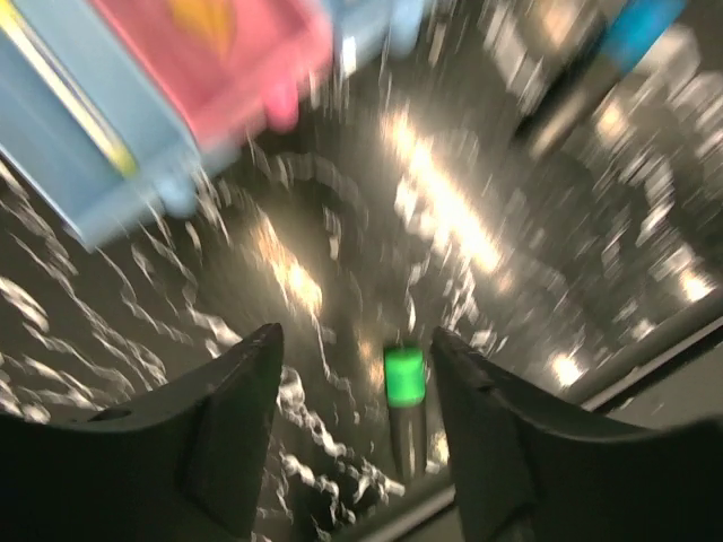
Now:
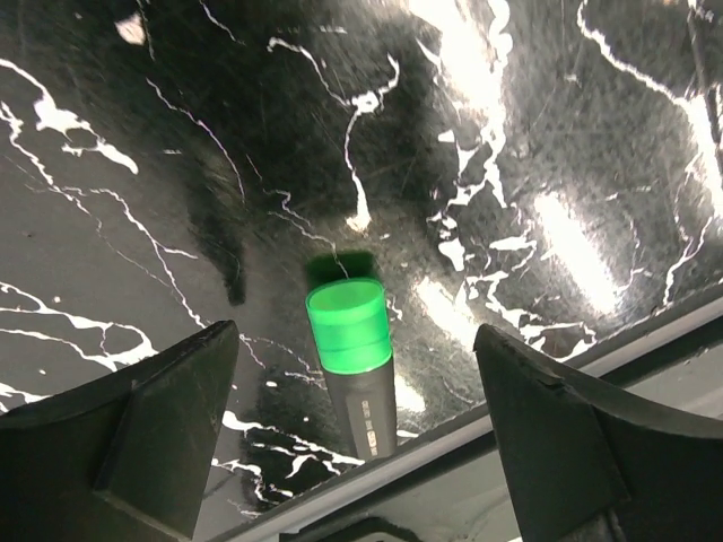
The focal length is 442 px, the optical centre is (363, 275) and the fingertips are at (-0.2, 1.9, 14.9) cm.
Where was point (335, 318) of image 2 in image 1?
[399, 368]
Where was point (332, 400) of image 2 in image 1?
[391, 429]
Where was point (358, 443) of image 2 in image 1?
[403, 463]
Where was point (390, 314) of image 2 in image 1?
[423, 375]
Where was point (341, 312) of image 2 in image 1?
[402, 364]
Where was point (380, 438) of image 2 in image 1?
[416, 464]
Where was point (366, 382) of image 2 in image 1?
[411, 411]
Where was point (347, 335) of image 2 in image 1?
[402, 381]
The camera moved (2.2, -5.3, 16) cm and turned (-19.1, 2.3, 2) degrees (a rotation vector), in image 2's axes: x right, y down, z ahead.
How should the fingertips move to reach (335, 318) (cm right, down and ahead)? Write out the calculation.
Same point in image 1: (399, 368)
Lens distortion: small
With the camera's turn undone = (399, 368) rotated by (19.1, -2.3, -2) degrees = (381, 218)
Shift in y = 218 - 318 = -100 px
Pixels from centre = 218 - 275 = -57 px
Depth = (focal length * move down - pixels from centre * move ahead) / shift = (442 * (-5.3) - (-57) * 16) / (-100) = (-2342.6 - (-912)) / (-100) = -1430.6 / (-100) = 14.3 cm
Right of the camera = (x - centre x) * depth / focal length = (335 - 363) * 14.3 / 442 = -0.9 cm
Down from the camera = (y - centre y) * depth / focal length = (318 - 275) * 14.3 / 442 = 1.4 cm
From the fingertips = (right, down, depth) - fingertips = (-0.9, 1.4, 14.3) - (-0.2, 1.9, 14.9) = (-0.7, -0.5, -0.6) cm
Would the fingertips close on that exact spot? yes
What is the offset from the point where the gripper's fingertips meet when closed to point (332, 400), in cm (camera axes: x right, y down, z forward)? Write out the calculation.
Same point in image 1: (391, 429)
Lens distortion: small
With the camera's turn undone = (391, 429) rotated by (19.1, -2.3, -2) degrees = (375, 275)
Shift in y = 275 - 400 = -125 px
Pixels from centre = 275 - 275 = 0 px
Depth = (focal length * move down - pixels from centre * move ahead) / shift = (442 * (-5.3) - 0 * 16) / (-125) = (-2342.6 - 0) / (-125) = -2342.6 / (-125) = 18.7 cm
Right of the camera = (x - centre x) * depth / focal length = (332 - 363) * 18.7 / 442 = -1.3 cm
Down from the camera = (y - centre y) * depth / focal length = (400 - 275) * 18.7 / 442 = 5.3 cm
From the fingertips = (right, down, depth) - fingertips = (-1.3, 5.3, 18.7) - (-0.2, 1.9, 14.9) = (-1.1, 3.4, 3.8) cm
Would the fingertips close on that exact spot? no
